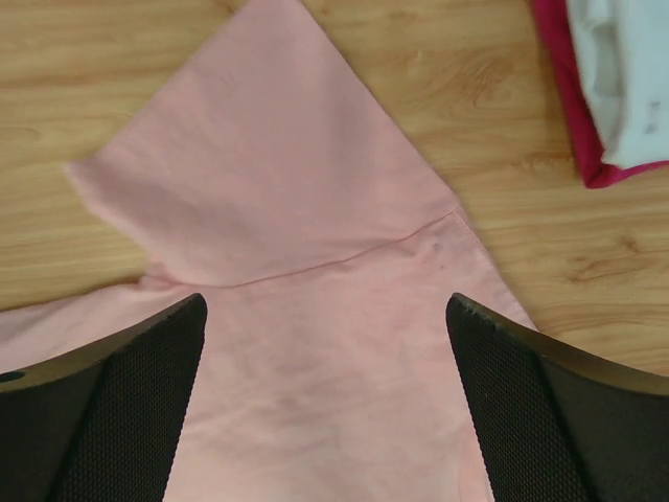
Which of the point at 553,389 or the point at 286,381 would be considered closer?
the point at 553,389

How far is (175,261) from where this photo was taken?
0.911ft

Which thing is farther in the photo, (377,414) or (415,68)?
(377,414)

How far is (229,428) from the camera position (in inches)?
12.21

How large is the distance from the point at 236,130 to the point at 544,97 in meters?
0.20

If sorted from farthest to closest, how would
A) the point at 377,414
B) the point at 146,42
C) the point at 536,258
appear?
the point at 377,414 → the point at 536,258 → the point at 146,42

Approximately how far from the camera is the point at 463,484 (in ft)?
1.08

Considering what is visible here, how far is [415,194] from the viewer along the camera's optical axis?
27.0 centimetres

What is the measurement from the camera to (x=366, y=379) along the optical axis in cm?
30.3

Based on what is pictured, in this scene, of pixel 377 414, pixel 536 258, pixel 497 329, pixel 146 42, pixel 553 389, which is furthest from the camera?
pixel 377 414

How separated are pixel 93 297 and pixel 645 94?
351mm

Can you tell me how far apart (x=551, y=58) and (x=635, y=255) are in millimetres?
152

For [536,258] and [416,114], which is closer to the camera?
[416,114]

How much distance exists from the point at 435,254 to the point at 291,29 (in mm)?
172

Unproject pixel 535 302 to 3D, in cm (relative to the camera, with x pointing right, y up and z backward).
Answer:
(15.0, -3.9, -29.3)

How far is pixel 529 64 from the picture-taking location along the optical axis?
25.3 cm

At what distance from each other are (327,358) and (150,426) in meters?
0.20

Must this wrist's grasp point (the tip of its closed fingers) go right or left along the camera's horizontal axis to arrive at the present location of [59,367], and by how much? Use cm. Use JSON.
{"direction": "left", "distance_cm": 5.3}

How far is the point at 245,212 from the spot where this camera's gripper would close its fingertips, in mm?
141

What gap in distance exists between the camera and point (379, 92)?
10.04 inches

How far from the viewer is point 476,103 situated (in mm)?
258

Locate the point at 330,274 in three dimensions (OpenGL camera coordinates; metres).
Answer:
(0.001, -0.018, -0.283)

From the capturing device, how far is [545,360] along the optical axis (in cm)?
8.4

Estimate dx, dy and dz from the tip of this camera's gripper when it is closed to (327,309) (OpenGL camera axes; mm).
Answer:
(-1, -22, -140)

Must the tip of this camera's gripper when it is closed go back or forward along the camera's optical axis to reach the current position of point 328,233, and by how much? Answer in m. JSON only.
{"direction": "forward", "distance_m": 0.127}

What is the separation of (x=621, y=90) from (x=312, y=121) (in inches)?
6.66

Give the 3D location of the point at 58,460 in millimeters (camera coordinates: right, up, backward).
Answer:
(-46, -36, -68)
